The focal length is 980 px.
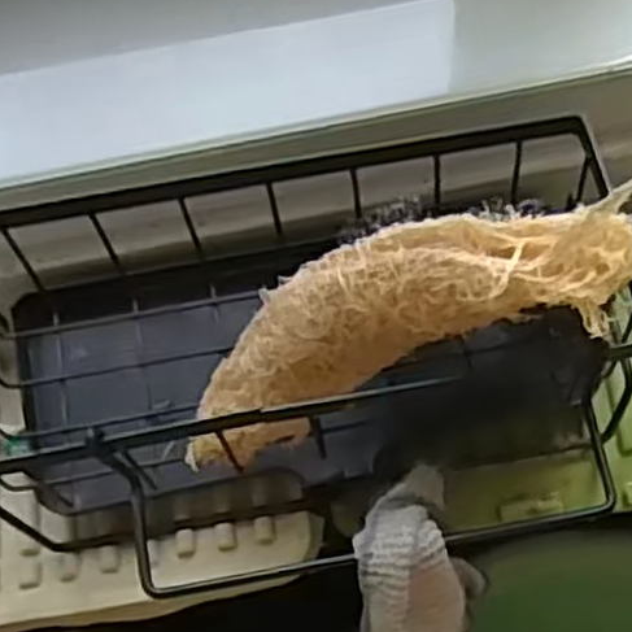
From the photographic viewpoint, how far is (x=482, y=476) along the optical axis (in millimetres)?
390

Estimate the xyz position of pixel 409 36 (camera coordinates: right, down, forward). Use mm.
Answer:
(62, -174, 647)

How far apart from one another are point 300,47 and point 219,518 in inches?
14.12

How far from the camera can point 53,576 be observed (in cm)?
39.0

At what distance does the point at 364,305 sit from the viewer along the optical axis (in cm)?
30.7

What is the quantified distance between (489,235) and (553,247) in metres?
0.022

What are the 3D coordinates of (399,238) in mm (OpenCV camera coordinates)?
(26, -23, 308)

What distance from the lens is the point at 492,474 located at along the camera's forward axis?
390 mm

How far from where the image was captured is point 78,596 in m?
0.383

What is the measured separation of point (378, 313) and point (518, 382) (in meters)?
0.114

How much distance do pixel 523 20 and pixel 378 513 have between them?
41.2 centimetres

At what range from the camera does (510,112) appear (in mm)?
407

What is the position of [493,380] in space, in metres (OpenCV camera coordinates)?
(0.073, 0.027, 0.397)

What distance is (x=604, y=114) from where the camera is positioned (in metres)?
0.404

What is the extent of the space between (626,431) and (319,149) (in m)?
0.169

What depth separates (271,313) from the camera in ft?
1.078

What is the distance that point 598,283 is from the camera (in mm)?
275
